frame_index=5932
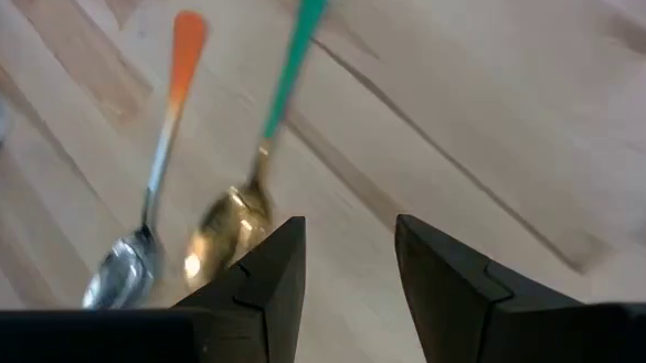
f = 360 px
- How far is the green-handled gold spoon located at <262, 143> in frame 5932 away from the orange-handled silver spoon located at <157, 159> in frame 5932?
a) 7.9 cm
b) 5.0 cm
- a) 7.9 cm
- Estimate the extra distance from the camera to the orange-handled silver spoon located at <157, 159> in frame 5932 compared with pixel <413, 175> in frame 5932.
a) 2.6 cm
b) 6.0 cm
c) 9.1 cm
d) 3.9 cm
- b) 6.0 cm
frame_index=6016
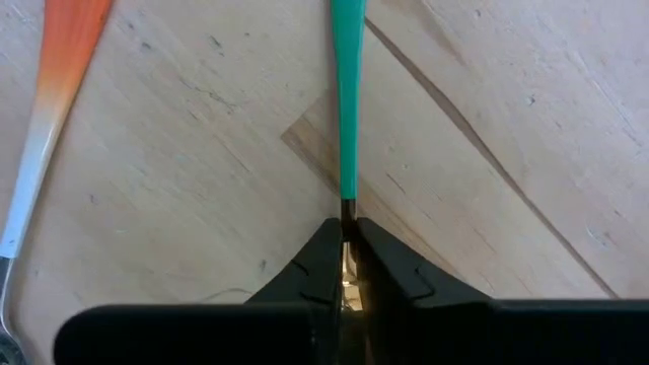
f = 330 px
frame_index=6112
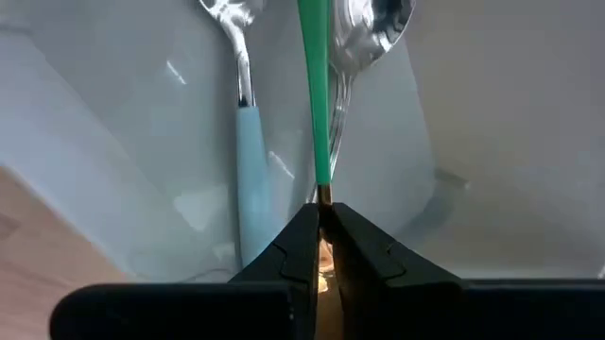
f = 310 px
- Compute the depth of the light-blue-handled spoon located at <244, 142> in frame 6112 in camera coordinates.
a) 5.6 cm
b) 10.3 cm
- b) 10.3 cm
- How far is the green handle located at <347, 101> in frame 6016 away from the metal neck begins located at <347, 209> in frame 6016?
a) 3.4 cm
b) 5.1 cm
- a) 3.4 cm
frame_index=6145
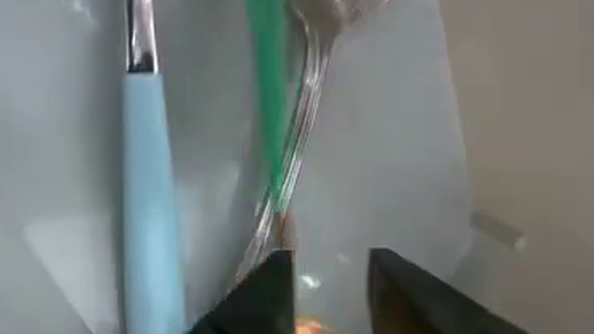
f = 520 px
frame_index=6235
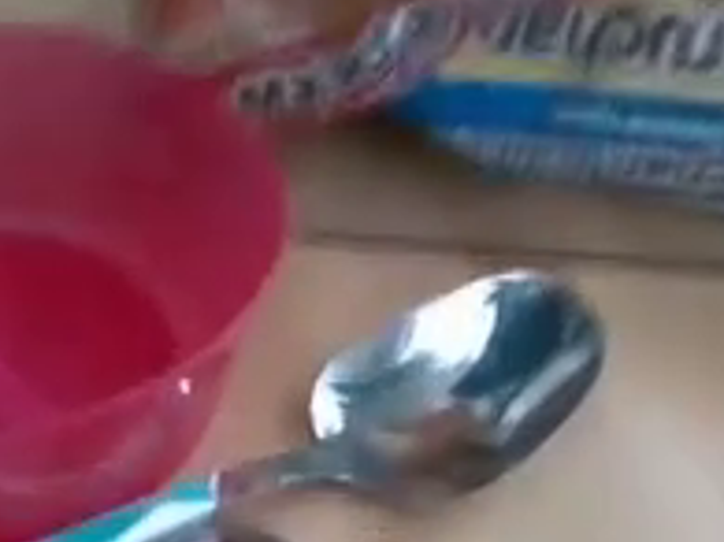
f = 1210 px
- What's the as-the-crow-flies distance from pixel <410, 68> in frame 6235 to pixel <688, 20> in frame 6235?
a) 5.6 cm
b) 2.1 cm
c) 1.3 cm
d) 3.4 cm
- a) 5.6 cm
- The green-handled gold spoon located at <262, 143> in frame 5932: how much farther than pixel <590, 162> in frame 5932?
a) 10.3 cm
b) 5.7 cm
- b) 5.7 cm
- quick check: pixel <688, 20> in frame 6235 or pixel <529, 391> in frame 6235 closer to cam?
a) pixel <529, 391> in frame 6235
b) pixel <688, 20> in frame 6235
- a) pixel <529, 391> in frame 6235
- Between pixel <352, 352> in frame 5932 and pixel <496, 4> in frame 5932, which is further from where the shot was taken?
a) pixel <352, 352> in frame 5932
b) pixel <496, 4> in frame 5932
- a) pixel <352, 352> in frame 5932
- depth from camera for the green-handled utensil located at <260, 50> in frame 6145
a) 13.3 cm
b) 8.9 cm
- a) 13.3 cm
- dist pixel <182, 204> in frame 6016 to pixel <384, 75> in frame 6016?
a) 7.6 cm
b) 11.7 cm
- a) 7.6 cm
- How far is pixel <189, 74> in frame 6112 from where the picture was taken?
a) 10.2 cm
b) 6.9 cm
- a) 10.2 cm
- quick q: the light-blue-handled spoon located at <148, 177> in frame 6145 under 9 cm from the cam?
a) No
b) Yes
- a) No
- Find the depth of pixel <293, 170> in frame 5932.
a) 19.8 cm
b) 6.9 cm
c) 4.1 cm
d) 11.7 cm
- a) 19.8 cm
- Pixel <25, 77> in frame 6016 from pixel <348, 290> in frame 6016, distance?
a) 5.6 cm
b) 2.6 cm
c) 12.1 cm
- c) 12.1 cm
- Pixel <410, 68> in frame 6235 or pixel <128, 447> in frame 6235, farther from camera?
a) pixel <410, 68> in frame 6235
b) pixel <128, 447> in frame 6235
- a) pixel <410, 68> in frame 6235
